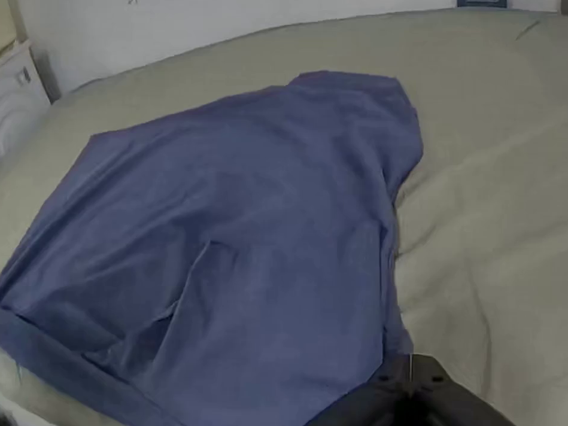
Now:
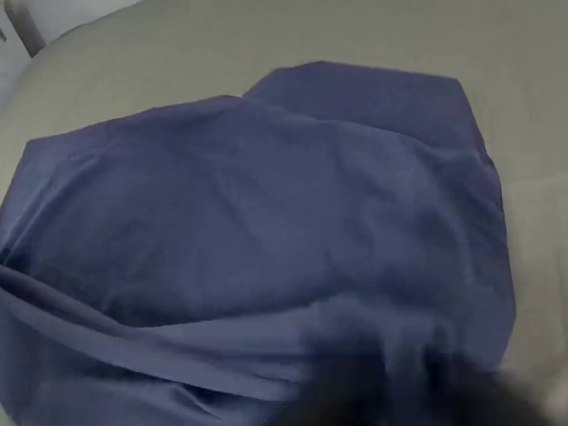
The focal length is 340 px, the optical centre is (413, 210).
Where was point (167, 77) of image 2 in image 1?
[215, 95]
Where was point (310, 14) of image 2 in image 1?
[309, 61]
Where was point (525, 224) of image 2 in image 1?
[430, 123]
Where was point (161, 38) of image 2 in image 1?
[197, 78]
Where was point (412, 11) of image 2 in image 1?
[372, 55]
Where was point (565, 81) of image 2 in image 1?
[459, 75]
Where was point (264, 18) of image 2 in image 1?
[277, 64]
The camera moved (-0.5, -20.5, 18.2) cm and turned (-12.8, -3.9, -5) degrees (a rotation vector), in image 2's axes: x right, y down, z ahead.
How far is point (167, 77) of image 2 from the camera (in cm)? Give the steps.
Match in image 1: (215, 95)
Lens distortion: too large to triangulate
Depth by eye ≈ 33.8 cm
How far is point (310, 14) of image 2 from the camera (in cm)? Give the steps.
Match in image 1: (309, 61)
Lens distortion: too large to triangulate
Depth by eye ≈ 39.3 cm
